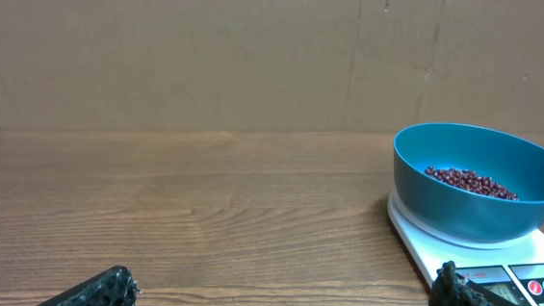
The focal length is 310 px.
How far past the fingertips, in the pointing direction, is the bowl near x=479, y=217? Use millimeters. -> around 156 millimeters
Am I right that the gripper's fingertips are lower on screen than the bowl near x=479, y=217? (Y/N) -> Y
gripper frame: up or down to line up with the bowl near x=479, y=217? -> down
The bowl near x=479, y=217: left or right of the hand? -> right
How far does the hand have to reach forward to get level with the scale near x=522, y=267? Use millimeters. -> around 156 millimeters
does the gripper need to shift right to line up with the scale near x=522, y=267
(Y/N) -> Y
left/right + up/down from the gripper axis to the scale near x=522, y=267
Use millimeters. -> 225 millimeters right, then 138 millimeters down
